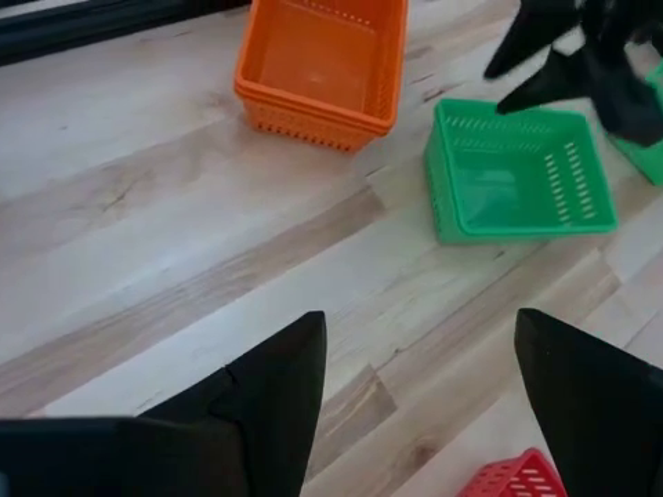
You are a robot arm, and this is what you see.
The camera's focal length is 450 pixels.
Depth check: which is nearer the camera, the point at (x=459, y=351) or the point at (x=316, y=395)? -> The point at (x=316, y=395), I think.
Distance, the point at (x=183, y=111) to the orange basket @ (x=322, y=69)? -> 12 centimetres or so.
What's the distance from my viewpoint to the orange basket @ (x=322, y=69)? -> About 39 centimetres from the camera.
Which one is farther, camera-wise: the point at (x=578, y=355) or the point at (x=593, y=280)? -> The point at (x=593, y=280) is more distant.
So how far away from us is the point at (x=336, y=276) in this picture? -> Its depth is about 35 centimetres.
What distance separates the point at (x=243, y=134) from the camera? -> Roughly 37 centimetres from the viewpoint.
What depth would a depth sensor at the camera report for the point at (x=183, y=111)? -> I'd say 36 centimetres.
